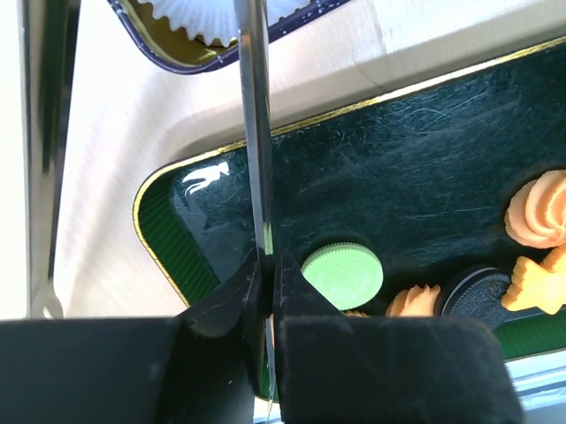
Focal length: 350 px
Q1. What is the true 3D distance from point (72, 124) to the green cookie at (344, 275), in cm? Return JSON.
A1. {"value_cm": 14.4}

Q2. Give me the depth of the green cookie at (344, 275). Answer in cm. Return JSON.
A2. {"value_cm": 18.1}

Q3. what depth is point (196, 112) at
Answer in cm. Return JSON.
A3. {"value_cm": 14.5}

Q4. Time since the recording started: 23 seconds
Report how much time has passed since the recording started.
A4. 23 seconds

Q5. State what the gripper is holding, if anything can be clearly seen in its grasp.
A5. Nothing clearly visible

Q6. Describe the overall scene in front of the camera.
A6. A dark green tray with a gold rim sits on a pale surface, holding several toy-like cookies or sweets along its lower and right parts. Part of another dark container with a white fluted paper liner shows at the top. Dark gripper parts and a shiny metal strip cross the view.

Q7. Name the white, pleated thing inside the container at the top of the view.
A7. A fluted paper liner

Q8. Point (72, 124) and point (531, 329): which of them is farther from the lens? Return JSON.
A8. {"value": "point (531, 329)"}

